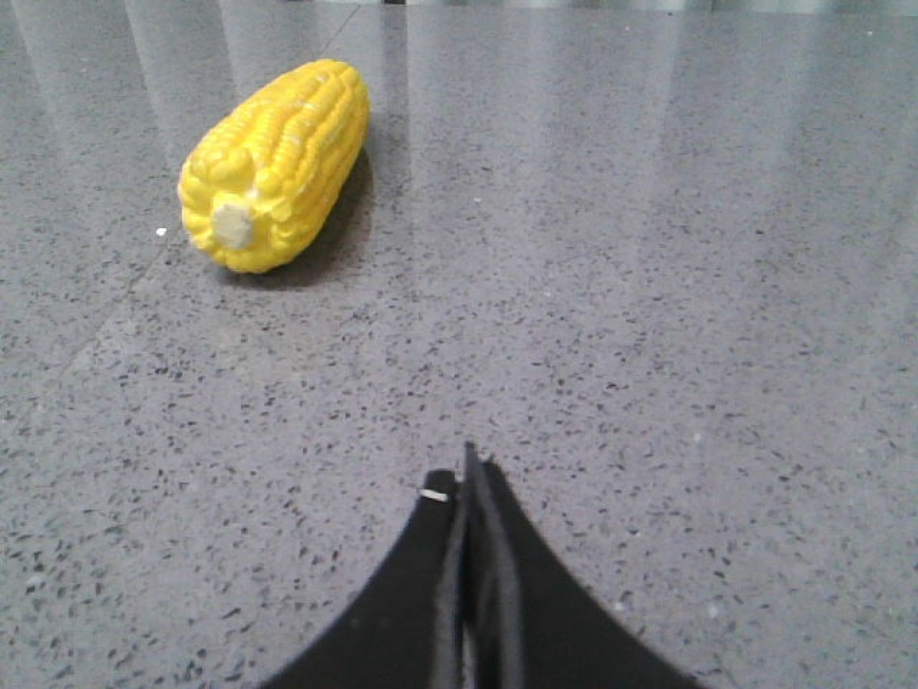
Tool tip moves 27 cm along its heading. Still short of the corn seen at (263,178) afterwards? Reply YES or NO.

NO

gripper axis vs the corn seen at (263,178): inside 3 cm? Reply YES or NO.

NO

